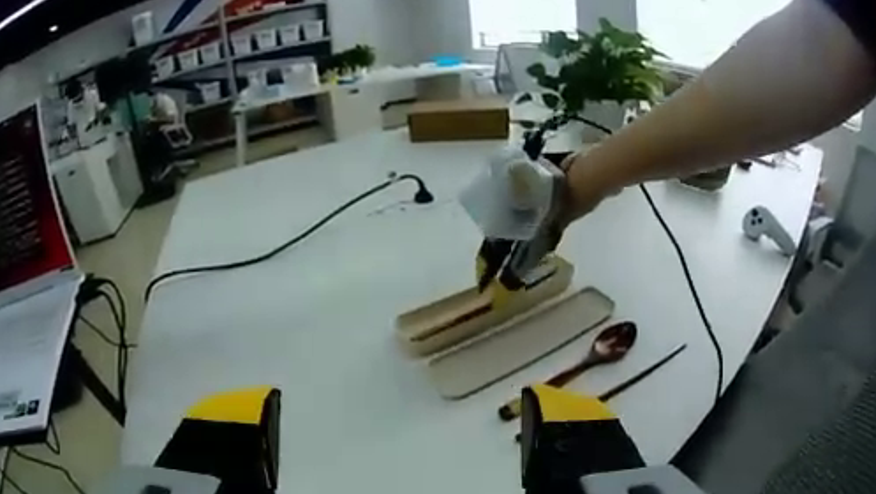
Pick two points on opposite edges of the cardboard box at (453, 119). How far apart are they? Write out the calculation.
Physical size ≈ 29.9 cm
Edge pixels: (407, 121), (508, 117)
Apparent size = sqrt((508 - 407)^2 + (121 - 117)^2) = 101 px
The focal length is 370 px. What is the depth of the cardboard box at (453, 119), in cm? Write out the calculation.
Distance from the camera = focal length * physical size / apparent size = 370 * 29.9 / 101 = 109.5 cm
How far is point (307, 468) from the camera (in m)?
0.26
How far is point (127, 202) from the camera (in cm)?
317.9
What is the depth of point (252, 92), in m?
3.28
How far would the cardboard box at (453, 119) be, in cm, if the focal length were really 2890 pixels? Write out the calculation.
Distance from the camera = focal length * physical size / apparent size = 2890 * 29.9 / 101 = 855.6 cm
